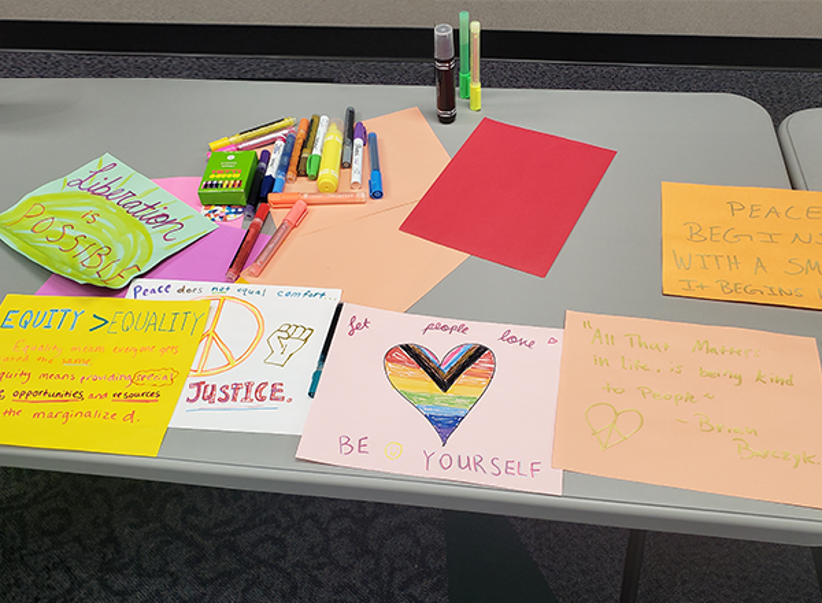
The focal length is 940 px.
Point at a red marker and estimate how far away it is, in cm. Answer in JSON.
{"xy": [248, 243], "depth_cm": 132.9}
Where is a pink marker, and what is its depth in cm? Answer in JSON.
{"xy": [278, 237], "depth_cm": 134.1}
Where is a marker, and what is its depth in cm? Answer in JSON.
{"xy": [444, 73], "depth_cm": 143.1}
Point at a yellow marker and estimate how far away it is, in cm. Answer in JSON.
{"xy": [476, 69], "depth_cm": 148.5}
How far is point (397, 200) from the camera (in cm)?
139.5
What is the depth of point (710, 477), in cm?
108.7
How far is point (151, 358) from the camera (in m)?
1.220
